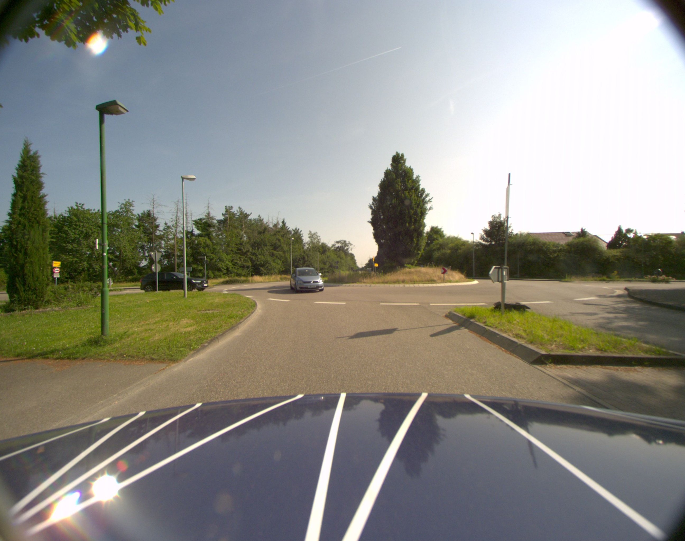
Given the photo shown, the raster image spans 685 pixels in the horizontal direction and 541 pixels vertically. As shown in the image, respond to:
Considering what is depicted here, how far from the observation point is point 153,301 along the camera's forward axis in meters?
12.7

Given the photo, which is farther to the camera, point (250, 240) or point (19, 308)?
point (250, 240)

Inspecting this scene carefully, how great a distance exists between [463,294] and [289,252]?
4844cm

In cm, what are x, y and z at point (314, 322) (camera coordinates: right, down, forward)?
(-94, 154, 757)

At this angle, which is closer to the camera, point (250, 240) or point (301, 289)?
point (301, 289)

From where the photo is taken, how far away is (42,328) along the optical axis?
7.15m

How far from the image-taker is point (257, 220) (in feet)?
226

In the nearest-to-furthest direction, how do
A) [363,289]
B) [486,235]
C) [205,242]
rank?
[363,289] → [486,235] → [205,242]

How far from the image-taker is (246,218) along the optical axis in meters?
60.8

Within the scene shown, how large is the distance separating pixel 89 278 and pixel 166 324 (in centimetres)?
4927

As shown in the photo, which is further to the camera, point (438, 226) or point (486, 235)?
point (438, 226)

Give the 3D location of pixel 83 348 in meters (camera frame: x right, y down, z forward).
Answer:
(-5.37, 1.55, 4.97)

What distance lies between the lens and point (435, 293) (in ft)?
46.6

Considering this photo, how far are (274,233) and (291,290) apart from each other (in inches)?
1739

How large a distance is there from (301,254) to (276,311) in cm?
4376

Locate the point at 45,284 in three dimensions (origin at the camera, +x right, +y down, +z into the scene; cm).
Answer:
(-1223, 48, 987)

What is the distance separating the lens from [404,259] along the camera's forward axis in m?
21.7

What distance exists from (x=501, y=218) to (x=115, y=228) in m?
56.4

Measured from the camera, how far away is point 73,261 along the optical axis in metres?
30.0

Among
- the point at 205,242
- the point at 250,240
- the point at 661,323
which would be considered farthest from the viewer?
the point at 250,240

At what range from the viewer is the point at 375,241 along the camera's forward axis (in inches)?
971

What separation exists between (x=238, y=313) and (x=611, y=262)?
45325 mm

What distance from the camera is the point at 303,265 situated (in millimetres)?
51391
